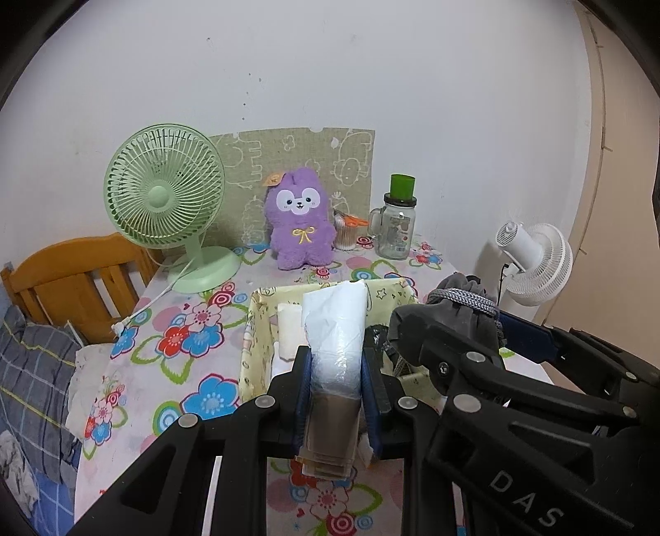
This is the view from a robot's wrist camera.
What is the Euclidean distance between the purple plush toy at pixel (296,205) and the green desk fan at pixel (163,185)?
[A] 15 centimetres
[B] 27 centimetres
[C] 48 centimetres
[D] 9 centimetres

B

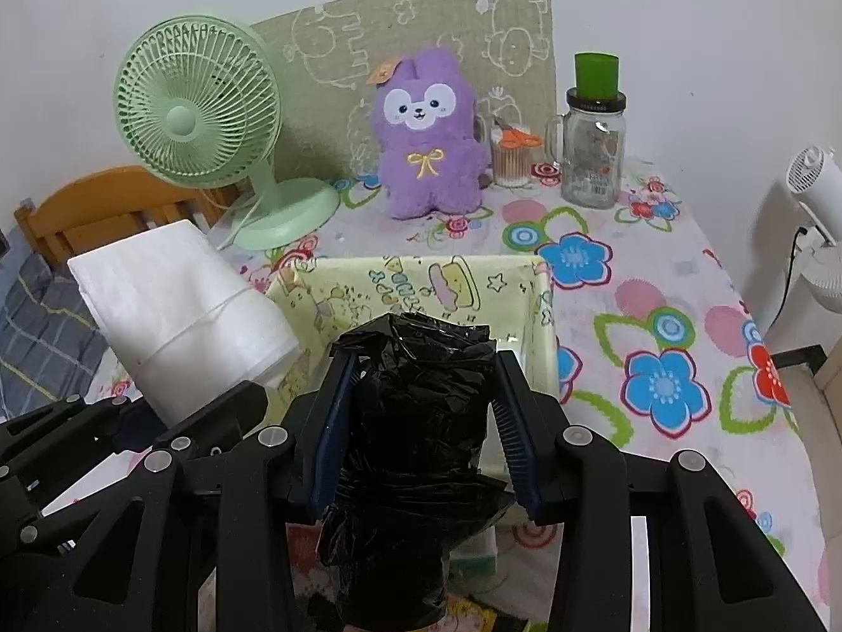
What is the Euclidean distance between the purple plush at pixel (425,109) and the green lid at pixel (594,69)?
[A] 11 centimetres
[B] 21 centimetres

B

